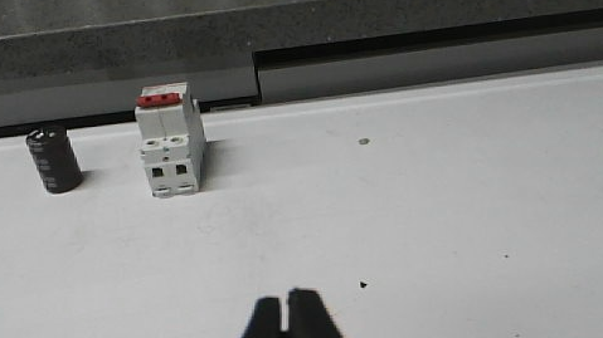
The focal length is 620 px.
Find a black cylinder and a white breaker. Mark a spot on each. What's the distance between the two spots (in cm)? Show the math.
Black cylinder: at (49, 143), depth: about 46.9 cm
White breaker: at (166, 112), depth: about 44.7 cm
Gap in the image plane: about 9.5 cm
Depth gap = 46.9 - 44.7 = 2.2 cm
Total distance = sqrt(gap in the image plane^2 + depth gap^2) = sqrt(9.5^2 + 2.2^2) = 9.8 cm
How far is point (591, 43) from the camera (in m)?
0.561
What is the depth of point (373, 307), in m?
0.342
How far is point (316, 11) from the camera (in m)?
0.517
